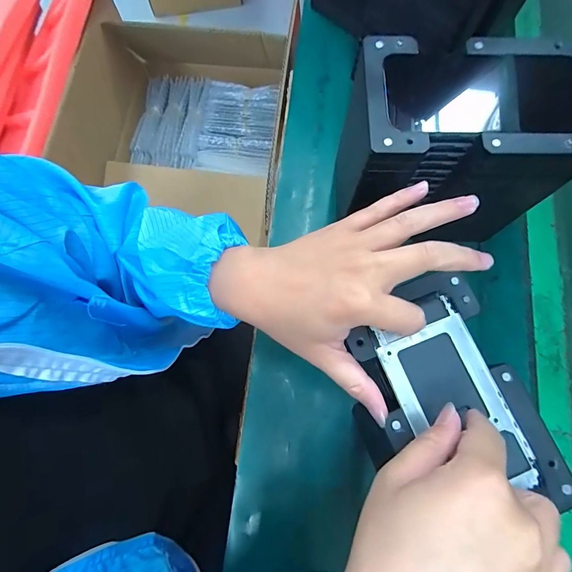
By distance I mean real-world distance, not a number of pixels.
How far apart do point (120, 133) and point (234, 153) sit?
22.2 centimetres

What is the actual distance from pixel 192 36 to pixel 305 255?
52.5 cm

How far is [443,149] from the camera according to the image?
293 millimetres

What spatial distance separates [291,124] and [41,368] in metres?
0.406

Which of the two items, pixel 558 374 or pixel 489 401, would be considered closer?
pixel 489 401

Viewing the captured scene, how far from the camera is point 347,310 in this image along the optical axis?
0.232 meters

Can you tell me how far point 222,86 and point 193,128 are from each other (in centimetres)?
10.8

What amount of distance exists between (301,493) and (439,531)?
0.222m

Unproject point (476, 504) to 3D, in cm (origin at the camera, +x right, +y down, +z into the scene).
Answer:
(8.7, 10.0, 16.5)

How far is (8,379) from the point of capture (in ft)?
0.619

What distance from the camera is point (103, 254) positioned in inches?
12.67

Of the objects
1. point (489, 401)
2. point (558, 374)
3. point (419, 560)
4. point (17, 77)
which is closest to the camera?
point (419, 560)

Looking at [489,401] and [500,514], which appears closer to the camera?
[500,514]

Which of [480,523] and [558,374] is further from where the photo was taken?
[558,374]

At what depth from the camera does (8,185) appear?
0.228 meters

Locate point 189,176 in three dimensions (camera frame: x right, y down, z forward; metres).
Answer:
(-0.162, -0.183, 0.601)

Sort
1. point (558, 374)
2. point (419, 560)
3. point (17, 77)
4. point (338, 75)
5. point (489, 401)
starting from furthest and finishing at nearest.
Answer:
point (17, 77)
point (338, 75)
point (558, 374)
point (489, 401)
point (419, 560)

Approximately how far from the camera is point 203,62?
708 mm

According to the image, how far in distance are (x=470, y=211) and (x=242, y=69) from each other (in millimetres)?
633

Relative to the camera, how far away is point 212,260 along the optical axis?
273 mm

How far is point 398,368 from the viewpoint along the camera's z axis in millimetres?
278

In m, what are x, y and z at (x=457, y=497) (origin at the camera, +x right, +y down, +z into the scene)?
(0.081, 0.099, 0.168)

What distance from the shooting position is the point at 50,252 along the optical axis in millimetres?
232
